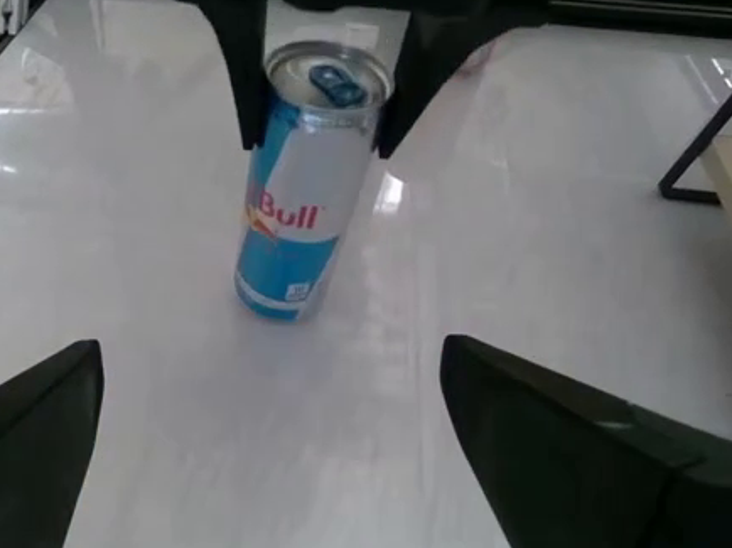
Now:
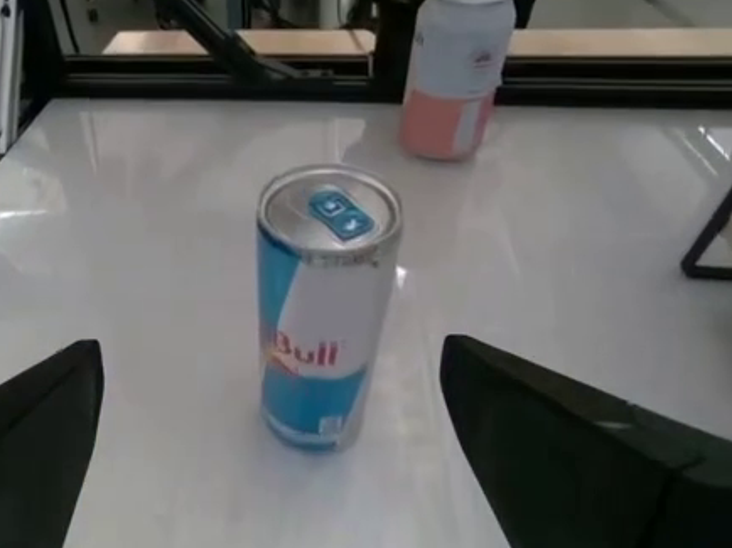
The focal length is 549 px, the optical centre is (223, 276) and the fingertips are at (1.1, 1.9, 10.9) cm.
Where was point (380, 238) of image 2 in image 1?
[370, 106]
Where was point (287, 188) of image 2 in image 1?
[291, 58]
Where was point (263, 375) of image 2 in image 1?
[243, 240]
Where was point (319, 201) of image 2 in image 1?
[318, 71]
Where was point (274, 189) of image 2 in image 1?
[279, 58]
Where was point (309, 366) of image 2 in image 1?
[288, 229]
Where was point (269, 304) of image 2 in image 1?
[260, 167]
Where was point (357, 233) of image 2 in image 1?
[350, 101]
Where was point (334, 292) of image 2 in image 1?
[323, 156]
